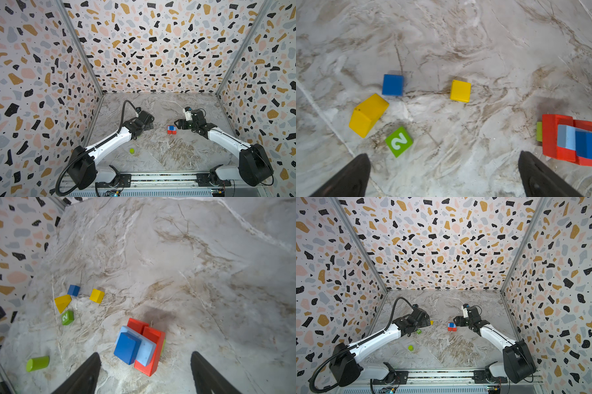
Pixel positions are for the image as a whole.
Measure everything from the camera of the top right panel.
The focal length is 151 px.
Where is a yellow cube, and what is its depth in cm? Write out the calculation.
Pixel: (460, 91)
Edges: (450, 89), (470, 93)
Apparent size = √((470 - 450)² + (93 - 89)²) = 20 px
Physical size ≈ 3.3 cm
Distance from the camera = focal length · physical size / apparent size = 151 · 3.3 / 20 = 24.9 cm
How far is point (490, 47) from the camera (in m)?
0.289
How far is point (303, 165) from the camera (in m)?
0.210
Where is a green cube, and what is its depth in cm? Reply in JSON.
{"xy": [399, 142], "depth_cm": 21.9}
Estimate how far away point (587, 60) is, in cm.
31.3
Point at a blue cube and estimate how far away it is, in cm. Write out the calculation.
Pixel: (392, 84)
Edges: (383, 84), (403, 86)
Apparent size = √((403 - 383)² + (86 - 84)²) = 20 px
Physical size ≈ 3.1 cm
Distance from the camera = focal length · physical size / apparent size = 151 · 3.1 / 20 = 23.4 cm
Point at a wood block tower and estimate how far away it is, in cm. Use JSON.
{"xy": [570, 140], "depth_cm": 20.6}
